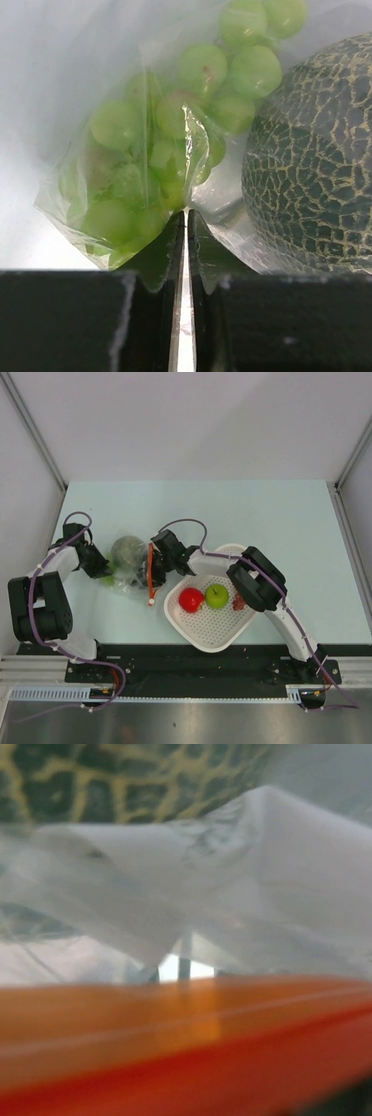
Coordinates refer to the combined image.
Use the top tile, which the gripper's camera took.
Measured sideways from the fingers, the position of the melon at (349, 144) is 0.051 metres right.
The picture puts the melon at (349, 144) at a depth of 0.094 metres.
